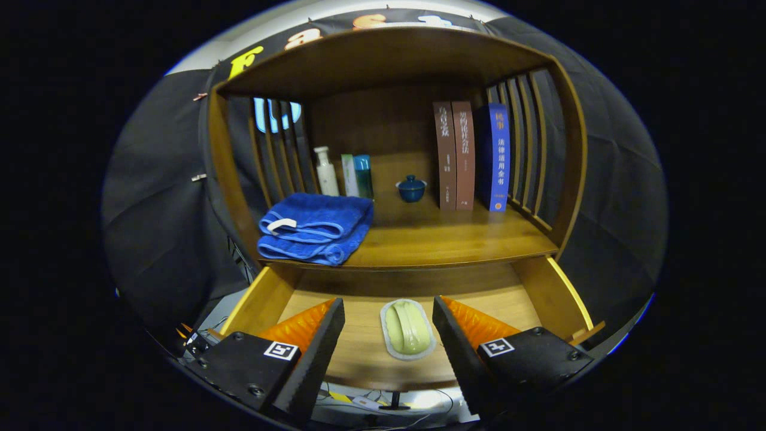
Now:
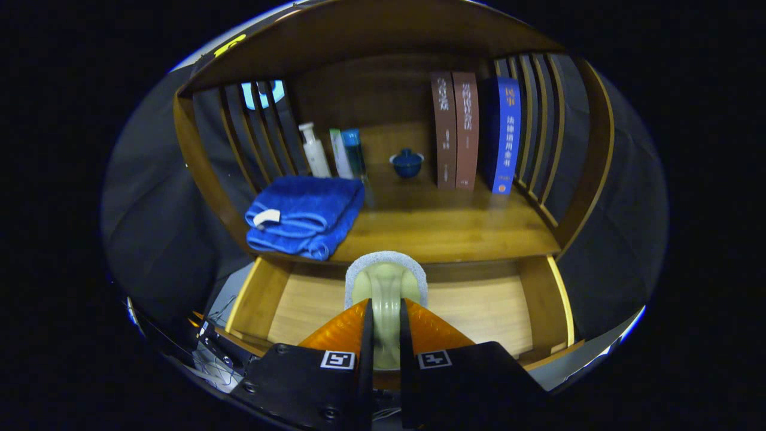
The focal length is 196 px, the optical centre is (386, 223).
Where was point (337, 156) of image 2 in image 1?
[347, 180]
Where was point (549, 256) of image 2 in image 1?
[548, 256]
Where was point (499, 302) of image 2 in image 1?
[507, 308]
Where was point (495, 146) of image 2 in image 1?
[489, 169]
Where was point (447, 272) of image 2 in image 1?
[454, 285]
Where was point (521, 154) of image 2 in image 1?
[513, 174]
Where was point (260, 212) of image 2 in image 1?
[275, 220]
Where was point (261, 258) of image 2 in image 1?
[268, 268]
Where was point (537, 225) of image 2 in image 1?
[534, 232]
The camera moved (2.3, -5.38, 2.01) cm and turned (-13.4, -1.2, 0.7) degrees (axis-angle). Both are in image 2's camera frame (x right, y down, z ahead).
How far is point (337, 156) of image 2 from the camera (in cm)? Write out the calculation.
Match in image 1: (347, 180)
Lens distortion: too large to triangulate
Depth by eye ≈ 41.8 cm
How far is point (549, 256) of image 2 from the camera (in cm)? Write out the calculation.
Match in image 1: (548, 256)
Lens distortion: too large to triangulate
Depth by eye ≈ 22.0 cm
